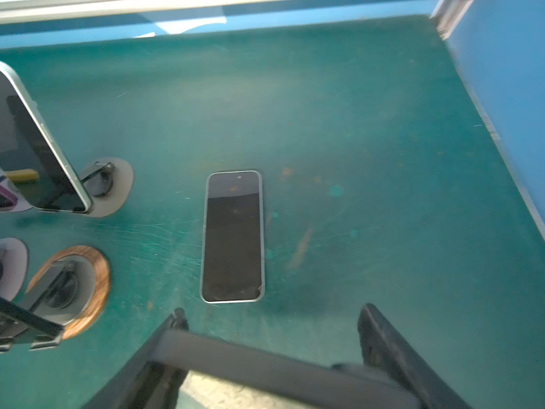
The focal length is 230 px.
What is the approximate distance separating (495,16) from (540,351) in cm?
43.2

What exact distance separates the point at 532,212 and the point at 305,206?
27.8 centimetres

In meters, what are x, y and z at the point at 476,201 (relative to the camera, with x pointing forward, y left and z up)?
(0.295, -0.257, 0.004)

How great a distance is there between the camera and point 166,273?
274mm

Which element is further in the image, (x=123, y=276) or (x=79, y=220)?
(x=79, y=220)

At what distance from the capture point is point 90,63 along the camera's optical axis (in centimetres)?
38.5

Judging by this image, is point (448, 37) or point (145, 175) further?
point (448, 37)

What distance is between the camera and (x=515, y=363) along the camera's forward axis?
9.56 inches

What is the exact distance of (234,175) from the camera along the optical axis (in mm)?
306

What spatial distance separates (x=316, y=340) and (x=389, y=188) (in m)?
0.193

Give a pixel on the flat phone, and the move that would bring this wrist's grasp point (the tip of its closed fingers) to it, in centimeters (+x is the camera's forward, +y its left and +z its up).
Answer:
(232, 237), offset (18.3, 4.6, 0.8)

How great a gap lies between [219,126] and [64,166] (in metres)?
0.188

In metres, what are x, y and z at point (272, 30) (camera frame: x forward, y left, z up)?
(0.402, 0.000, 0.301)

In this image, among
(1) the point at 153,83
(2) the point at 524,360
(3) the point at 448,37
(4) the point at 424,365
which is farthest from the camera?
(3) the point at 448,37

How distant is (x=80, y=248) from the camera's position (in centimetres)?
27.8

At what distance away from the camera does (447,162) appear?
313mm

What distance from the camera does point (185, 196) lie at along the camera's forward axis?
0.303 metres

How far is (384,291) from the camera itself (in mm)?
264
